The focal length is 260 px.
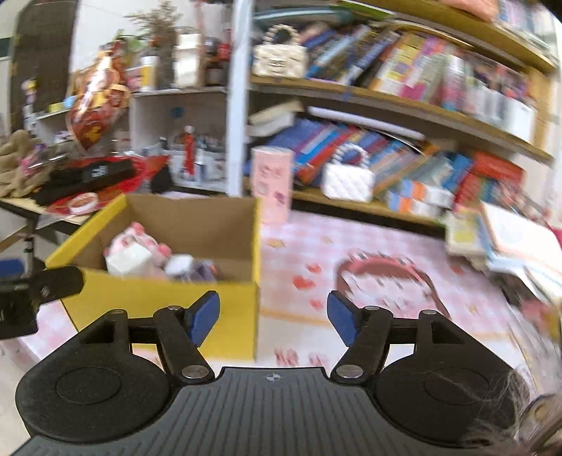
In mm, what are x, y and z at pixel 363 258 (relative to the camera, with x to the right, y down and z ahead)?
(177, 49, 486)

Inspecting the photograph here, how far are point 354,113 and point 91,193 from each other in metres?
0.736

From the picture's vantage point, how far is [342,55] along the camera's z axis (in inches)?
20.72

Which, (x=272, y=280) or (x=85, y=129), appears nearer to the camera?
(x=272, y=280)

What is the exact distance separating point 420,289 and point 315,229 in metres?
0.263

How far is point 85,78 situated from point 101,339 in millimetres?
982

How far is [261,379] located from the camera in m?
0.055

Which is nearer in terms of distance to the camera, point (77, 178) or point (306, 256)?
point (306, 256)

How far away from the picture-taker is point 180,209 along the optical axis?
40.2 centimetres

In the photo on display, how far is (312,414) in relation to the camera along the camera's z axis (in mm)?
43

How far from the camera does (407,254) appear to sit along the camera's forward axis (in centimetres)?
50.7

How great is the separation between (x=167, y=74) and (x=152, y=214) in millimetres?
595

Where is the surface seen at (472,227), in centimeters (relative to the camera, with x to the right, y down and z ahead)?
(45.9, -1.3, 47.1)

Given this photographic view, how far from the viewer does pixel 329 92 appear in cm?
59.6

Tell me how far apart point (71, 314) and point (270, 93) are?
0.704 m

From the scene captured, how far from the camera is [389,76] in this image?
1.748ft

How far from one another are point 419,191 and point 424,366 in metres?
0.650

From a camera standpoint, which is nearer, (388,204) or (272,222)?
(272,222)

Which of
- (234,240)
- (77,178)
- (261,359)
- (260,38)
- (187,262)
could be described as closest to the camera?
(261,359)

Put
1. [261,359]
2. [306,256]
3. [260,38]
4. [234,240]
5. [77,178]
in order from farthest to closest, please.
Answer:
[77,178], [260,38], [306,256], [234,240], [261,359]

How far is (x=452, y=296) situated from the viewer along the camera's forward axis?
0.387 m

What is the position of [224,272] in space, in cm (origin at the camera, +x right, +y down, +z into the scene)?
(-7.6, 6.3, 41.9)

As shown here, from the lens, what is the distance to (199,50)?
507mm
